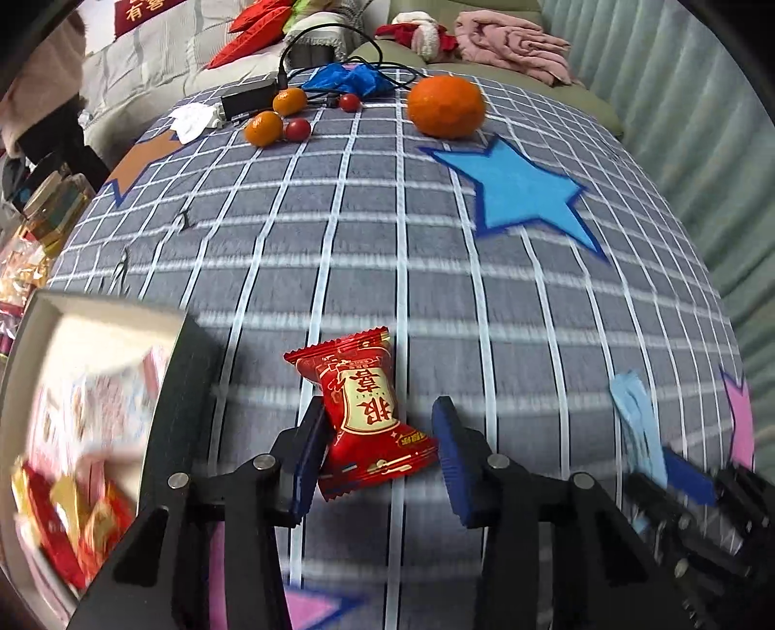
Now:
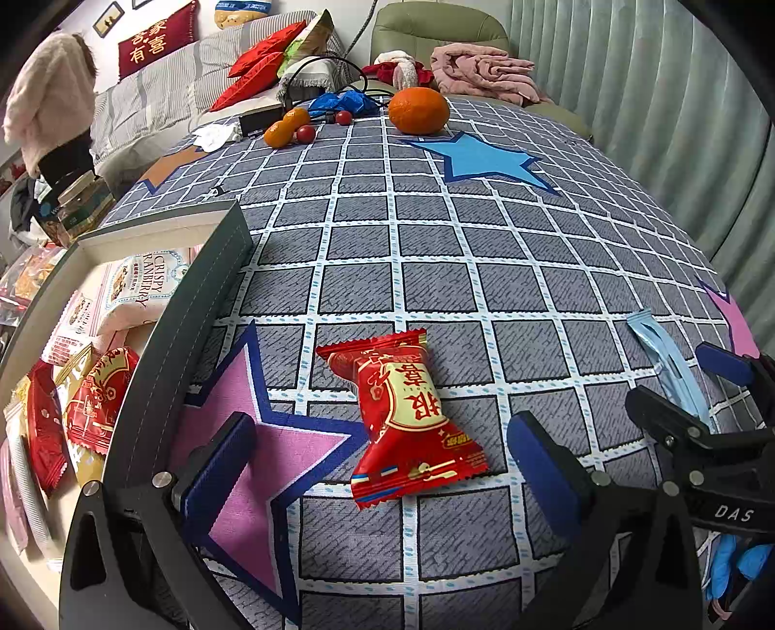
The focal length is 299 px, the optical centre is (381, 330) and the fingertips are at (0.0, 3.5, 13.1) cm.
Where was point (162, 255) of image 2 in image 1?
[114, 378]
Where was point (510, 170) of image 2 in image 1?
[554, 214]
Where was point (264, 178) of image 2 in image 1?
[239, 205]
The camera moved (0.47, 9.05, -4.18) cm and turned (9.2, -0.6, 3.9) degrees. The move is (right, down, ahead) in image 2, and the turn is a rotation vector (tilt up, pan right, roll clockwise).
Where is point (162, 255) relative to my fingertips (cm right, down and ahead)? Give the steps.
Match in image 1: (114, 378)
Lens distortion: too large to triangulate
Estimated depth: about 13.6 cm
Right of the camera: about -12.8 cm
Down from the camera: about -4.4 cm
From the fingertips = (right, down, depth) - fingertips = (-12.8, -4.4, 13.6) - (0.0, 3.5, 13.1) = (-12.8, -7.9, 0.5) cm
Between the fingers? no
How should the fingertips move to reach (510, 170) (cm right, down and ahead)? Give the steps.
Match in image 1: (554, 214)
Lens distortion: too large to triangulate
Estimated depth: about 24.6 cm
Right of the camera: about 12.9 cm
Down from the camera: about -15.9 cm
From the fingertips = (right, down, depth) - fingertips = (12.9, -15.9, 24.6) - (0.0, 3.5, 13.1) = (12.9, -19.4, 11.5) cm
Between the fingers? no
